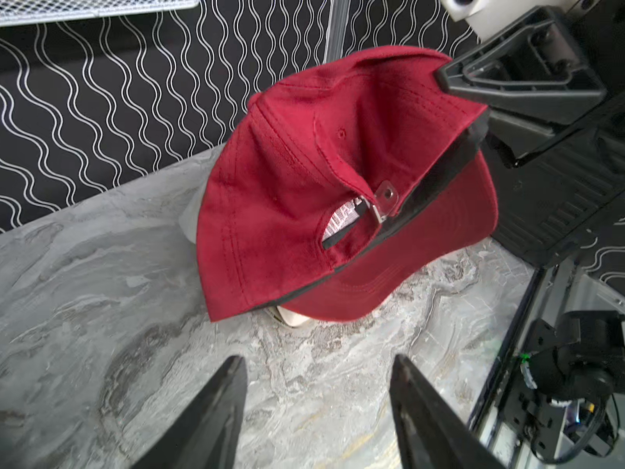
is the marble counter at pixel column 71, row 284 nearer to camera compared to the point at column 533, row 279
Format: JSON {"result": true}
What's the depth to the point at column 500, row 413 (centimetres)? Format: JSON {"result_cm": 38.3}
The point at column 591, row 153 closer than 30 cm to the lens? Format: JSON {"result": false}
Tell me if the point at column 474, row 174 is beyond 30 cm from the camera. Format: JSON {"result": false}
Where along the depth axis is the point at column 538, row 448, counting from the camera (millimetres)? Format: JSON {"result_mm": 359}
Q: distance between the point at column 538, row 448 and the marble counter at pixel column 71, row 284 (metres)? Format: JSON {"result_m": 0.711}
